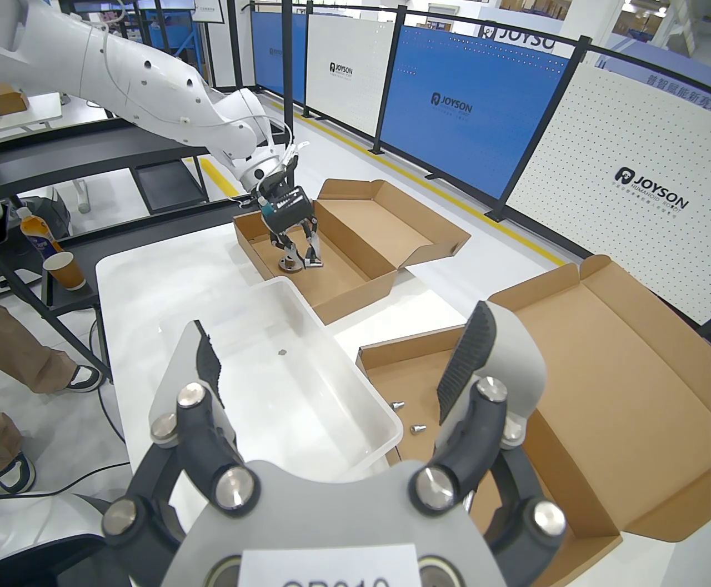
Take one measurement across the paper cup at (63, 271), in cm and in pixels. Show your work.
Physical size ≈ 10.9 cm
Edges: (55, 254), (73, 290)
Apparent size = √((73 − 55)² + (290 − 254)²) = 40 px
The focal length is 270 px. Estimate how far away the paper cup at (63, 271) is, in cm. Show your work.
Distance from the camera = focal length × physical size / apparent size = 270 × 10.9 / 40 = 73.6 cm
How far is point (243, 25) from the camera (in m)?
3.219
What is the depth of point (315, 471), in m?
0.334
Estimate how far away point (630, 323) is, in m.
0.401
